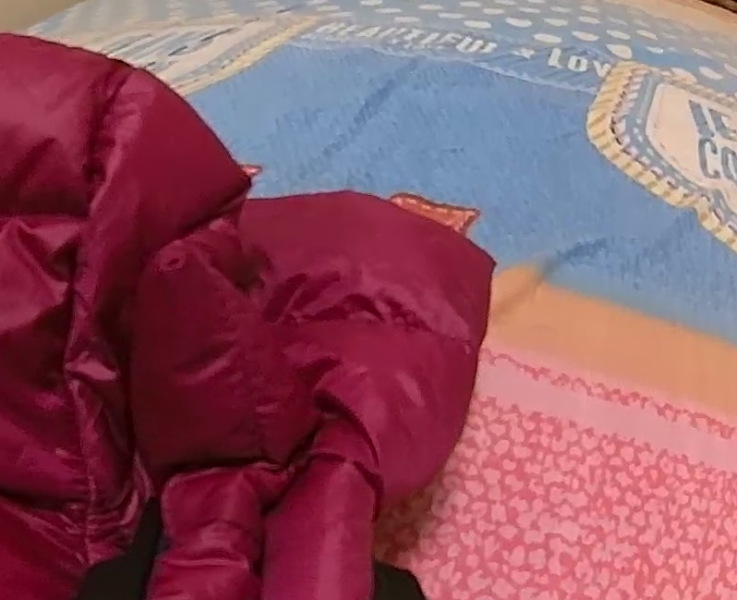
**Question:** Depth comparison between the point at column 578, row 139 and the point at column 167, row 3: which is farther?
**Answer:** My answer is the point at column 167, row 3.

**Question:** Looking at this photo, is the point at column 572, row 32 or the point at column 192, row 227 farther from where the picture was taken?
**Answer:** That would be the point at column 572, row 32.

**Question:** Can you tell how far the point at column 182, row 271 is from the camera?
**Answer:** The camera is 0.115m from the point at column 182, row 271.

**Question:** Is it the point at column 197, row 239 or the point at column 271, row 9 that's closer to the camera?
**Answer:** Going with the point at column 197, row 239.

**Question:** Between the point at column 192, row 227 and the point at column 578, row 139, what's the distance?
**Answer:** Estimated: 0.258m.

